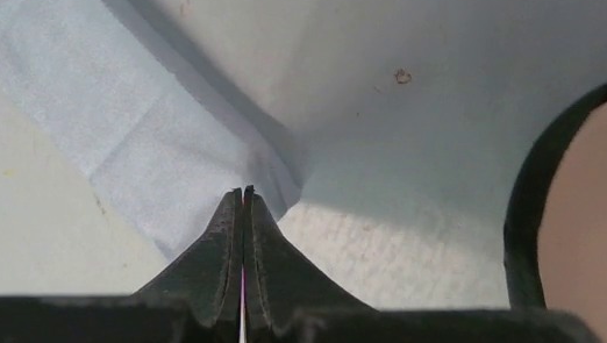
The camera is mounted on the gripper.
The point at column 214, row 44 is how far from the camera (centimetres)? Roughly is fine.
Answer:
Approx. 14 cm.
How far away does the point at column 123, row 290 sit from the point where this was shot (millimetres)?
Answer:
Approx. 192 mm.
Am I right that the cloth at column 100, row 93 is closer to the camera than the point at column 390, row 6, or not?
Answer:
No.
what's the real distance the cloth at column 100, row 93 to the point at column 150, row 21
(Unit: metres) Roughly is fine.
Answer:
Approx. 0.03 m.
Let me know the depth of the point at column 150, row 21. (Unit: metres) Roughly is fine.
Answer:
Approx. 0.15 m.
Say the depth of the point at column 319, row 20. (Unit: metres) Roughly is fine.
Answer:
Approx. 0.13 m.
